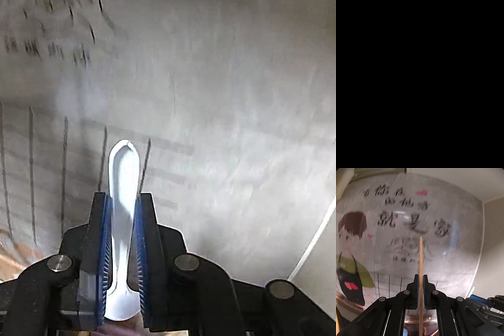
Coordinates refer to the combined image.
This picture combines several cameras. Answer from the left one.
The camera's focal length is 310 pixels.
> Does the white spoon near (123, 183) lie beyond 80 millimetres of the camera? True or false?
true
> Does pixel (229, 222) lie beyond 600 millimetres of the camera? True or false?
false
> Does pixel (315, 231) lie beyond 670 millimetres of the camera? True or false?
false
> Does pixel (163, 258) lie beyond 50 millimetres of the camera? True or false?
true
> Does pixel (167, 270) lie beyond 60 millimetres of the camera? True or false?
true
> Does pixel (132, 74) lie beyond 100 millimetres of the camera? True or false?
true
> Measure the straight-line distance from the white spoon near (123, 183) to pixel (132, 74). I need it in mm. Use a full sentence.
The distance separating the white spoon near (123, 183) and pixel (132, 74) is roughly 141 millimetres.
